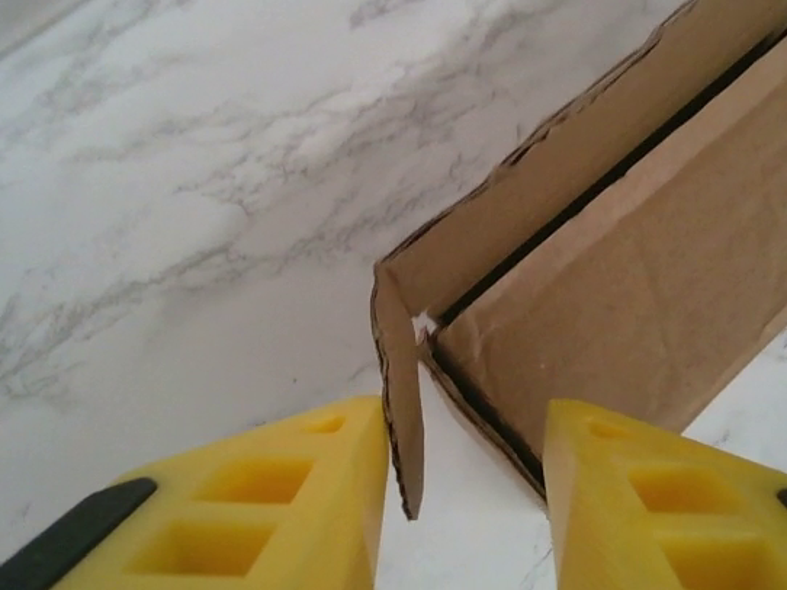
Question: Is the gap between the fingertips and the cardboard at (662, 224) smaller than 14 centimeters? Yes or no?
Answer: Yes.

